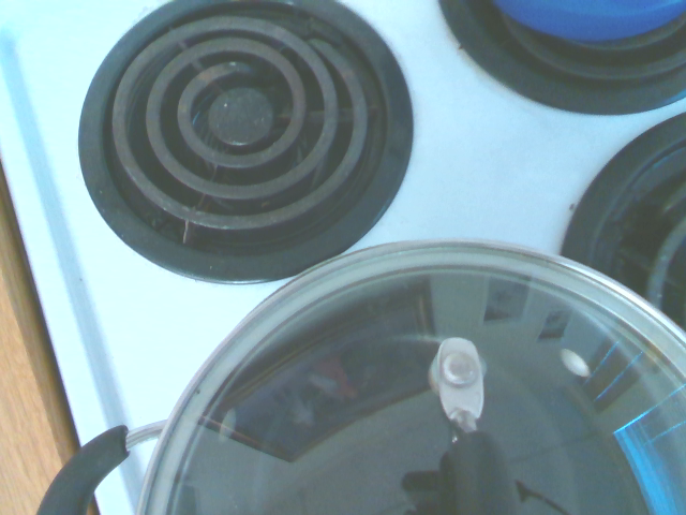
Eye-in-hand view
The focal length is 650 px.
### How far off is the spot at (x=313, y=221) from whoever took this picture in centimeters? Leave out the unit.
34.2

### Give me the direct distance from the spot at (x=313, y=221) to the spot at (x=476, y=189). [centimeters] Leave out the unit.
9.0

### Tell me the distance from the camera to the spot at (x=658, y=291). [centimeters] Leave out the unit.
31.6

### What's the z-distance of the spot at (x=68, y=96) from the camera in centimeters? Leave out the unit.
36.6

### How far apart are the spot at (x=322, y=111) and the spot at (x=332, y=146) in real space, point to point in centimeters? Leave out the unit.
2.1

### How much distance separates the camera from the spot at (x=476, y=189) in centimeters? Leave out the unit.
35.1

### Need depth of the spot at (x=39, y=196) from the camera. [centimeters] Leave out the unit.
34.8

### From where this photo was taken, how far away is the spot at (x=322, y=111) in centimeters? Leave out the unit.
35.4

